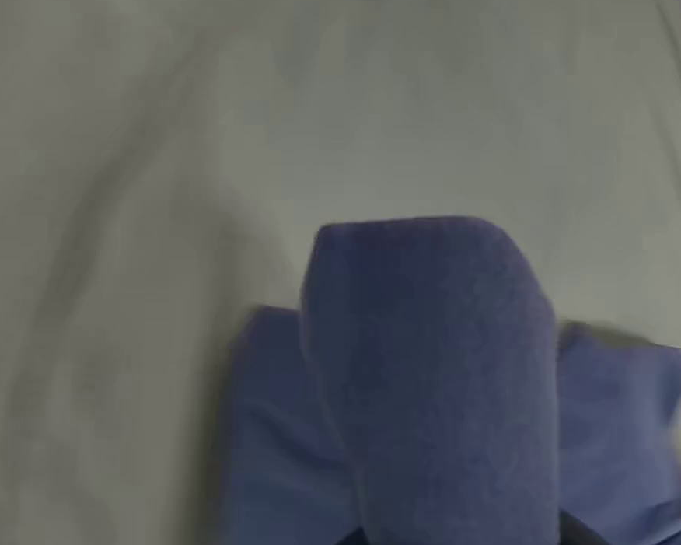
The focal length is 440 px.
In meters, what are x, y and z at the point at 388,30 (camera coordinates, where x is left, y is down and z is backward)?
(-0.028, -0.193, -0.323)

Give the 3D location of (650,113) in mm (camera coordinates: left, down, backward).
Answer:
(-340, -193, -398)

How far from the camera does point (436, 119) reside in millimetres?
294

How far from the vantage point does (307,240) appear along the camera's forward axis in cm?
23.5

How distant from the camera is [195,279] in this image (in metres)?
0.213

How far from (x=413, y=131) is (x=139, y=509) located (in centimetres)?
26.4

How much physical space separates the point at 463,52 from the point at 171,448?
13.75 inches

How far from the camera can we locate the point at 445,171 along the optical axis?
0.909 feet

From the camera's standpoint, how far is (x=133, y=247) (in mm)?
212

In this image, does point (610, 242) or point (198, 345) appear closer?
point (198, 345)

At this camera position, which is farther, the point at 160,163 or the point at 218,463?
the point at 160,163

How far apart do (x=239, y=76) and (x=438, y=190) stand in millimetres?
149

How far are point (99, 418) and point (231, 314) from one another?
3.12 inches

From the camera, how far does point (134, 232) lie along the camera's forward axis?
21.5 centimetres

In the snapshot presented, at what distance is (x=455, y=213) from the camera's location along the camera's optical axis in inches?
10.44

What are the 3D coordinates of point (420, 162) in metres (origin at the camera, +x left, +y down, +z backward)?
(-0.049, -0.071, -0.275)

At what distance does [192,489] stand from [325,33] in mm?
300

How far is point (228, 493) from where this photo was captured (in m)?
0.178

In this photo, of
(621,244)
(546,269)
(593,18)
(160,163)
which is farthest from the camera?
(593,18)

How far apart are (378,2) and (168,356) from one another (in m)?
0.316

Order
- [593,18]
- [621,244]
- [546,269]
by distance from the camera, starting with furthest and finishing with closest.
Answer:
[593,18], [621,244], [546,269]

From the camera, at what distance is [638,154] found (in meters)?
0.355

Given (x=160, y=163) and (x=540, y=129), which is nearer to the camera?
(x=160, y=163)
